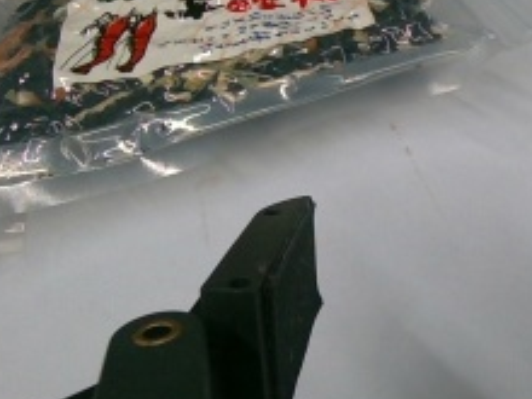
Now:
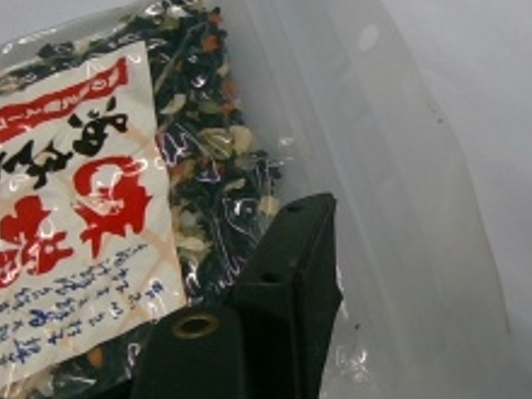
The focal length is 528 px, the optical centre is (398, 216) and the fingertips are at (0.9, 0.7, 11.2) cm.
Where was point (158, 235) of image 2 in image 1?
out of view
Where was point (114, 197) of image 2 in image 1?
out of view
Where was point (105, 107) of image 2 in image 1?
out of view
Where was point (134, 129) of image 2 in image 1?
out of view
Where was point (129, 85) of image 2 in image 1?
out of view
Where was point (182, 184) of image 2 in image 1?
out of view
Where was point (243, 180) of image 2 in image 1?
out of view
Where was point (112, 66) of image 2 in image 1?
out of view
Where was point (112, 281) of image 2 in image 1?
[319, 15]
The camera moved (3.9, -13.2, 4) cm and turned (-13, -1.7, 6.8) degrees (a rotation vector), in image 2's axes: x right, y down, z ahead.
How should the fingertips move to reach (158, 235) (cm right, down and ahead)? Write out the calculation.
Match in image 1: out of view, so can't triangulate
Depth ≈ 14.0 cm
Right of the camera = (x - centre x) * depth / focal length = (158 - 398) * 14.0 / 528 = -6.4 cm
Down from the camera = (y - centre y) * depth / focal length = (235 - 216) * 14.0 / 528 = 0.5 cm
From the fingertips = (right, down, depth) - fingertips = (-6.4, 0.5, 14.0) - (0.9, 0.7, 11.2) = (-7.3, -0.2, 2.8) cm
Between the fingers? no
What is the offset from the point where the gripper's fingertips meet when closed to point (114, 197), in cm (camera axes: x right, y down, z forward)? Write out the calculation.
Match in image 1: out of view, so can't triangulate
Depth ≈ 14.6 cm
Right of the camera = (x - centre x) * depth / focal length = (114 - 398) * 14.6 / 528 = -7.9 cm
Down from the camera = (y - centre y) * depth / focal length = (197 - 216) * 14.6 / 528 = -0.5 cm
From the fingertips = (right, down, depth) - fingertips = (-7.9, -0.5, 14.6) - (0.9, 0.7, 11.2) = (-8.8, -1.2, 3.4) cm
Between the fingers? no
